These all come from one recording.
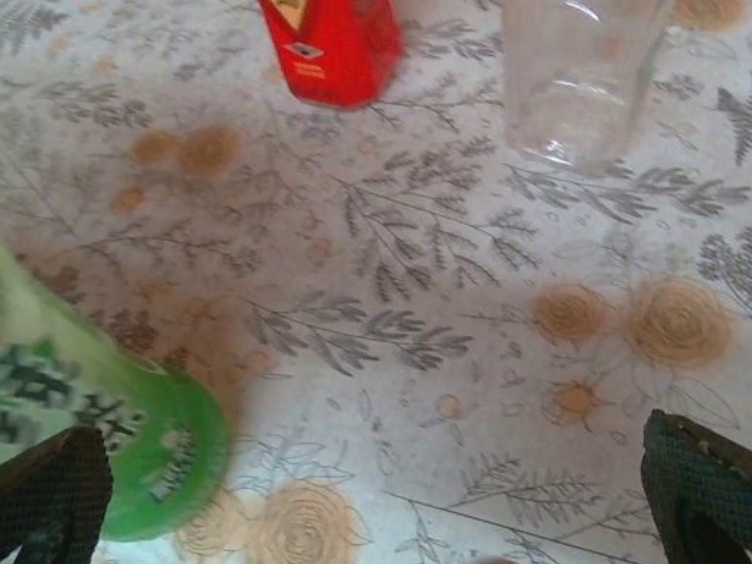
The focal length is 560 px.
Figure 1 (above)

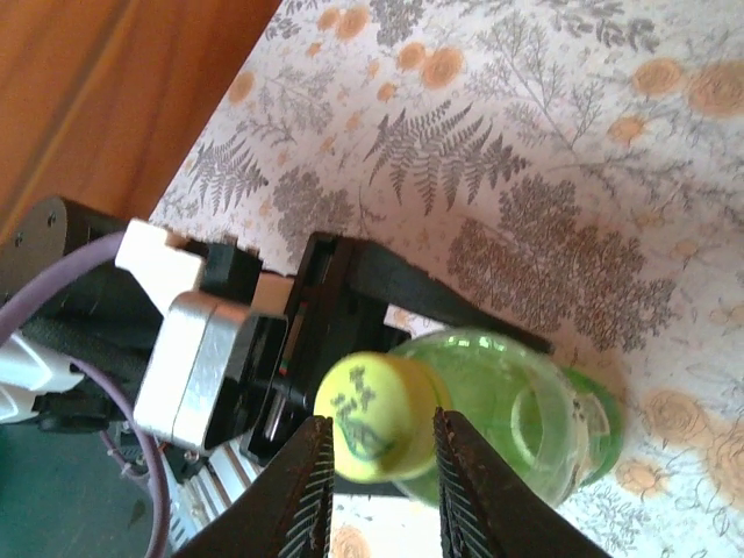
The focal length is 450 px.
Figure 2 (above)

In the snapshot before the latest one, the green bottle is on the left.
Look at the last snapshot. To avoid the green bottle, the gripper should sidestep left.
